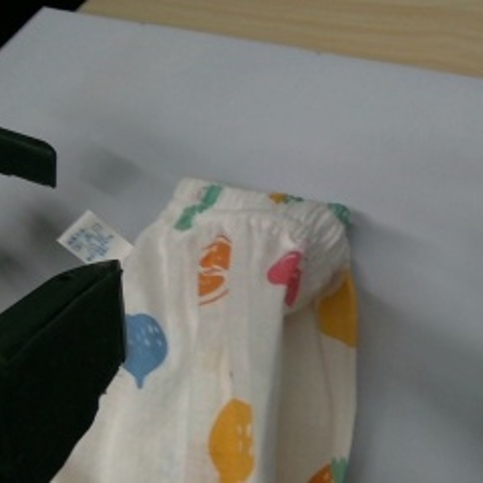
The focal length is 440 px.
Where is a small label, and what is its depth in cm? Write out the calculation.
Location: (91, 238)
Edge pixels: (83, 259), (108, 228)
Apparent size = sqrt((108 - 83)^2 + (259 - 228)^2) = 40 px
True size: about 2.2 cm
Distance = focal length * true size / apparent size = 440 * 2.2 / 40 = 24.2 cm
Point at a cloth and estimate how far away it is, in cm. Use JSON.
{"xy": [226, 409], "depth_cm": 14.5}
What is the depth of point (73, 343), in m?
0.070
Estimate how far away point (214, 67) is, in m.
0.306
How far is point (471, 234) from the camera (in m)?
0.174
